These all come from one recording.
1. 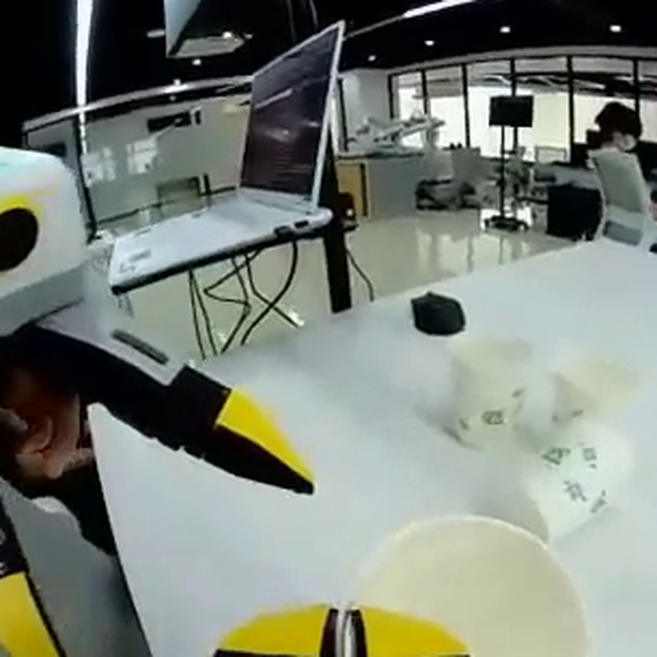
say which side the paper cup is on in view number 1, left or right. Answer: right
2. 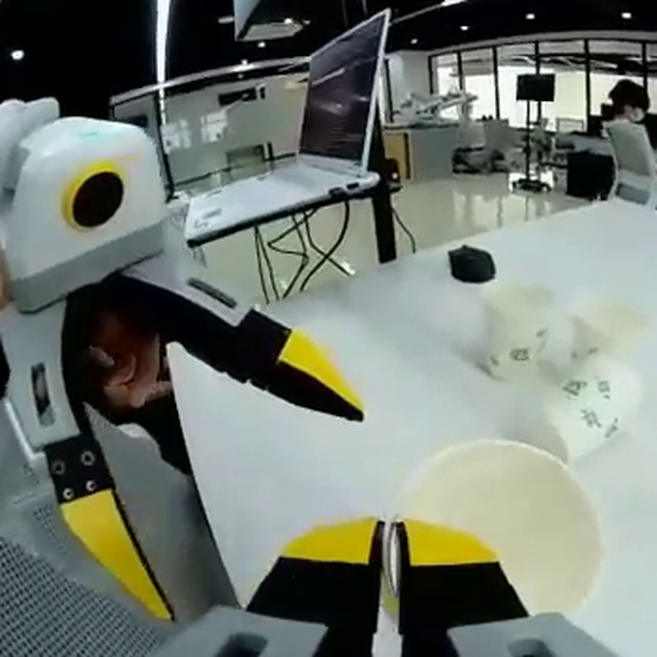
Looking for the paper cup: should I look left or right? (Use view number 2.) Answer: right
